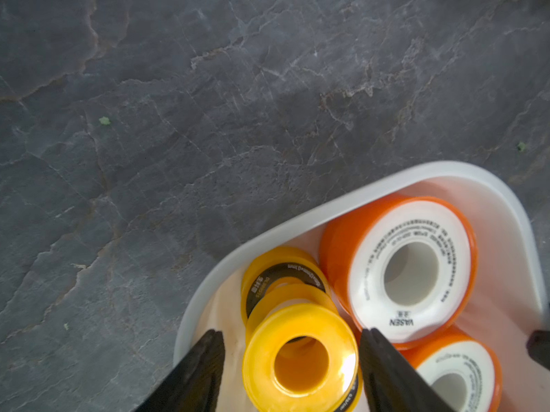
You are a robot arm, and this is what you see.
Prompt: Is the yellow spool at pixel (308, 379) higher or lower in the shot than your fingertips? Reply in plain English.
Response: The yellow spool at pixel (308, 379) is lower in the shot.

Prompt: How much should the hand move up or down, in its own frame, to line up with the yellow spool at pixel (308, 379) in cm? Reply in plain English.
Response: Around 0.8 cm down, I think.

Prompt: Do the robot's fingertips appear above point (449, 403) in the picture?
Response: Yes.

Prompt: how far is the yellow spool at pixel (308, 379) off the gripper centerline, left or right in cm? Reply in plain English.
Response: Best guess: 0.7 cm to the right.

